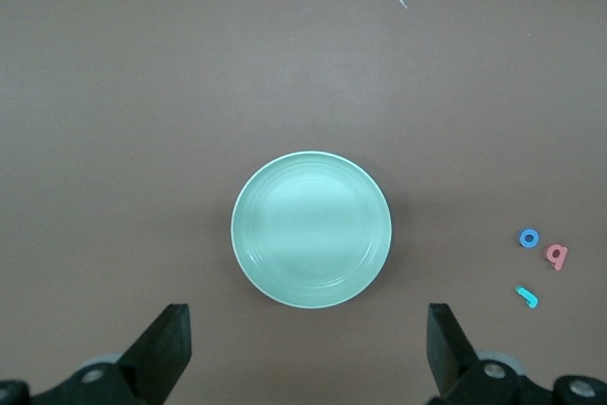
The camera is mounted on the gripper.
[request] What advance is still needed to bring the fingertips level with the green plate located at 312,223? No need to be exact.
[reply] 349 mm or so.
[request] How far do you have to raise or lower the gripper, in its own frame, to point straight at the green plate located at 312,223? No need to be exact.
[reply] You'd move 50 mm down.
